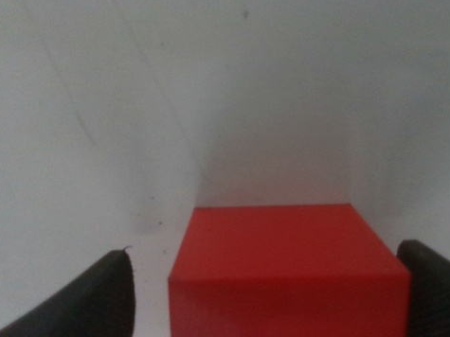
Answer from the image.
### Check the distance from my fingertips to the red cube.
about 25 millimeters

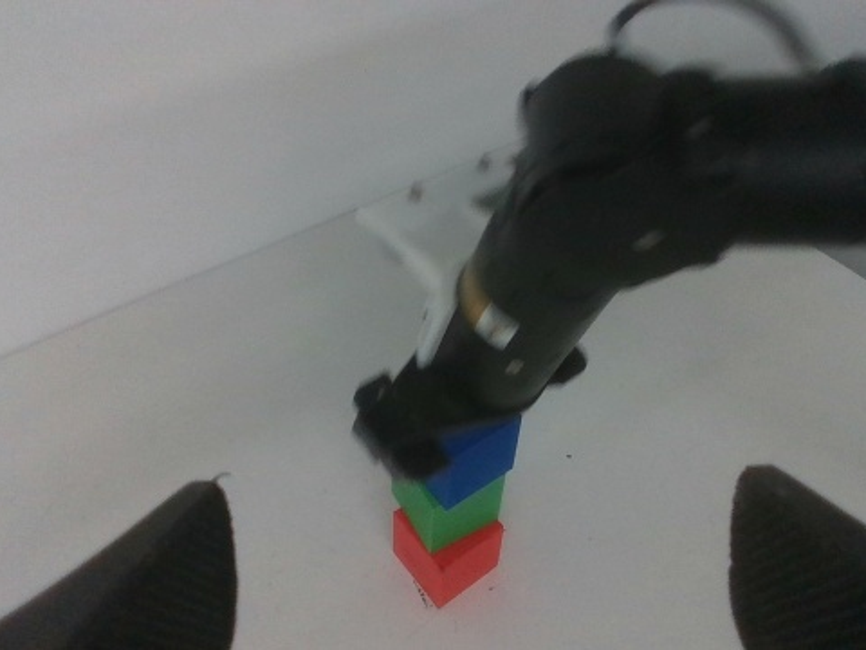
### Check the distance from my fingertips to the green cube.
about 366 millimeters

